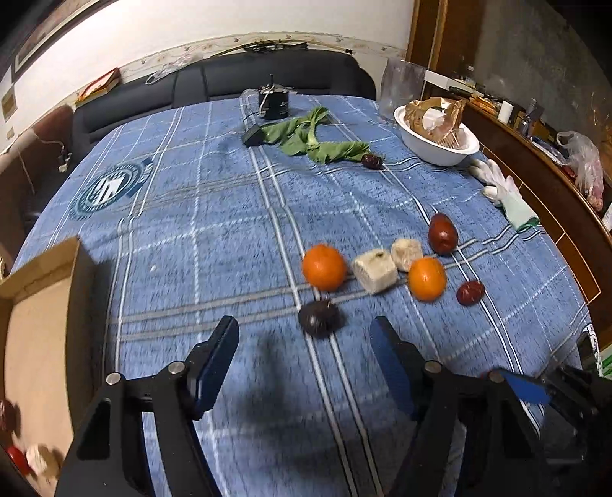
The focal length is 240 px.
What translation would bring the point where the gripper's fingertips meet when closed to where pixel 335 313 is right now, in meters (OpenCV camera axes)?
(0.019, 0.000, 0.013)

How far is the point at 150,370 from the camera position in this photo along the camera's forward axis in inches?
4.70

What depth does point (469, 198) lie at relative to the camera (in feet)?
0.850

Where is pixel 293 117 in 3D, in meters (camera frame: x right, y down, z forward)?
(-0.021, -0.257, 0.378)

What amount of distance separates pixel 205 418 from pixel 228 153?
30.0 cm

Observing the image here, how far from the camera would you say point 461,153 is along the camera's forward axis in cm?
25.4

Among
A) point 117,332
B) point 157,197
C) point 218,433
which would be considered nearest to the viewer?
point 218,433

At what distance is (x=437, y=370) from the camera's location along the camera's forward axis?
0.225ft

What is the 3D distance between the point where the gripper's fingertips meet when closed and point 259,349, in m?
0.038

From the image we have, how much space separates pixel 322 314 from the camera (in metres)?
0.140

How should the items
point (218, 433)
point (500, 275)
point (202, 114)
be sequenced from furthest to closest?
1. point (202, 114)
2. point (500, 275)
3. point (218, 433)

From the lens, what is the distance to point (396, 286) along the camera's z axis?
0.568 ft

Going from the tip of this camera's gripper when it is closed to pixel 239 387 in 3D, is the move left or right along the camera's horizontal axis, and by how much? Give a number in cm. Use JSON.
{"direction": "left", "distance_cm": 3.9}

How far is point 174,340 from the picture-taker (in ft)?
0.446

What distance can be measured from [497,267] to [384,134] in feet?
0.921

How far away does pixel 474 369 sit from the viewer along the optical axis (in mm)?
129

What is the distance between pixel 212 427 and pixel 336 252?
0.460 feet

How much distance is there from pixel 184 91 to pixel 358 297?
4.200 ft

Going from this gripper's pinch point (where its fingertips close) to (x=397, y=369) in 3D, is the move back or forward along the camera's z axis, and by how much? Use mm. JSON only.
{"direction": "back", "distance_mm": 52}

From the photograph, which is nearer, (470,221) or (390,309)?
(390,309)

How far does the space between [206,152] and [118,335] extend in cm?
26.2

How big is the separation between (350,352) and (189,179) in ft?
0.826

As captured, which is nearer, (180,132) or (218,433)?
(218,433)

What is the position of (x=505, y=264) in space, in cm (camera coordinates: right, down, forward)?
(22.8, 0.8, 19.4)

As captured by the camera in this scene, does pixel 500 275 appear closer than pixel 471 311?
No

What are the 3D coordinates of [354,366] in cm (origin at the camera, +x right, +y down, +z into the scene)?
(3.2, 6.9, 13.5)

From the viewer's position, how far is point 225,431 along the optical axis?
0.104m
